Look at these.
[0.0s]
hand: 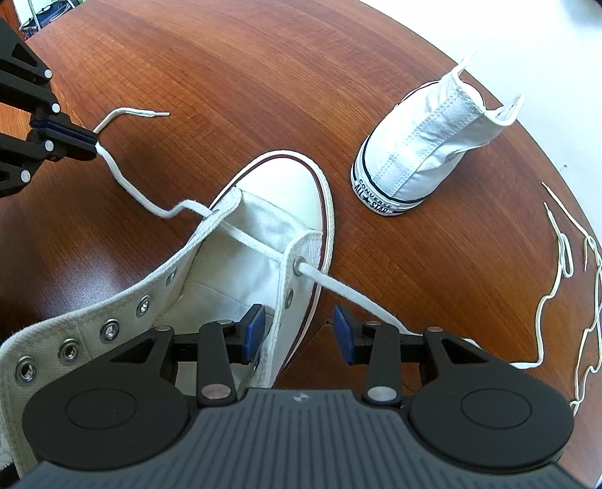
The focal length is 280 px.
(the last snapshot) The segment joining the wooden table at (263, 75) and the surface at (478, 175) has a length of 26.1 cm.
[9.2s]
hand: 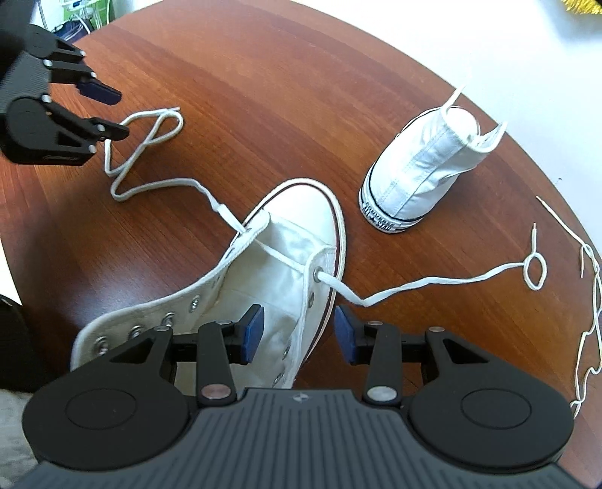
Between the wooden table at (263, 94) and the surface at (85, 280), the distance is 27.6 cm.
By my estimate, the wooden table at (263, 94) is 30.4 cm from the camera.
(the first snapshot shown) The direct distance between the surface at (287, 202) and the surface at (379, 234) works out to 9.1 cm.
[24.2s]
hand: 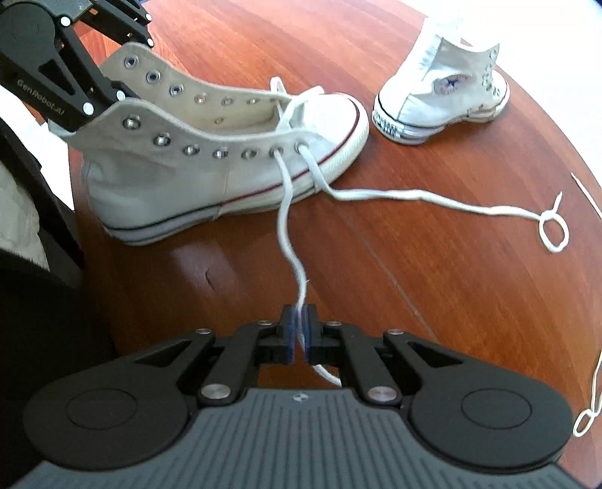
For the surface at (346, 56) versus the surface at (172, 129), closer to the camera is the surface at (172, 129).
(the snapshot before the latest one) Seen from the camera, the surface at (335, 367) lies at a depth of 20.3 cm.
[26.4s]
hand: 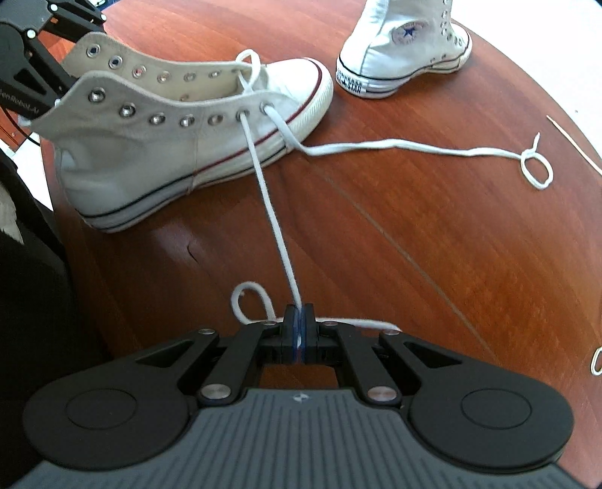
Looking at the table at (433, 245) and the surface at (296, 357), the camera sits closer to the surface at (296, 357).
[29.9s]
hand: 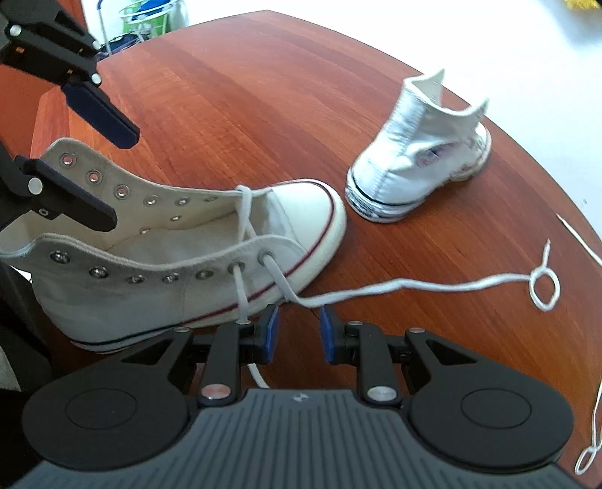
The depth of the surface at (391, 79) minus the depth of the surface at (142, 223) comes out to 22.4 cm.
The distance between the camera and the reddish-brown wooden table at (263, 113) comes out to 31.8 cm.
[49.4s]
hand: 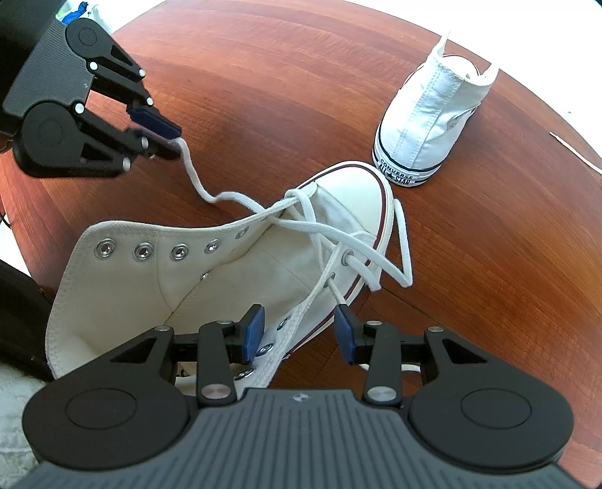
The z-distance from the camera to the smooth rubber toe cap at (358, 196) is 19.3 cm.
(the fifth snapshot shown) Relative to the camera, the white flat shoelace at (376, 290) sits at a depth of 21.2 cm.
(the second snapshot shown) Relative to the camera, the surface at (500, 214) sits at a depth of 29.4 cm.
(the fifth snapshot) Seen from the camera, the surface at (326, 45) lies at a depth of 45.9 cm.
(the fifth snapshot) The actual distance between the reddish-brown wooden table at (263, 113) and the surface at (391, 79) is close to 24.4 cm.
